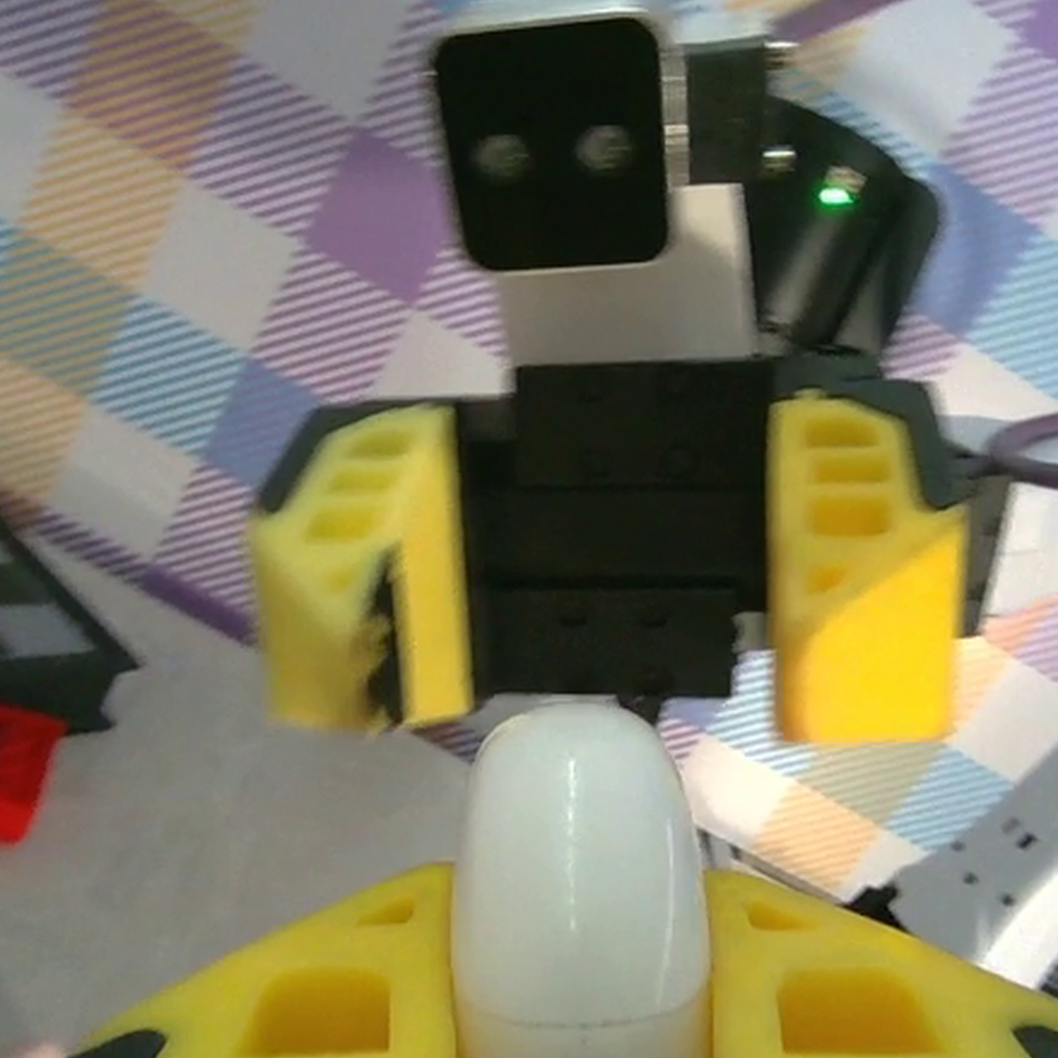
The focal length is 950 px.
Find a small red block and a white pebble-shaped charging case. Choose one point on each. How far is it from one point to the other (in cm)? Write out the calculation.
Small red block: at (3, 772), depth ≈ 40.5 cm
White pebble-shaped charging case: at (572, 823), depth ≈ 7.0 cm
Offset in the image plane ≈ 25.6 cm
Depth offset = 40.5 − 7.0 = 33.5 cm
Distance = √(offset in the image plane² + depth offset²) = √(25.6² + 33.5²) = 42.2 cm
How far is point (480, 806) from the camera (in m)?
0.075
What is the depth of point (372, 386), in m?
0.681
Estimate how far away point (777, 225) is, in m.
0.243
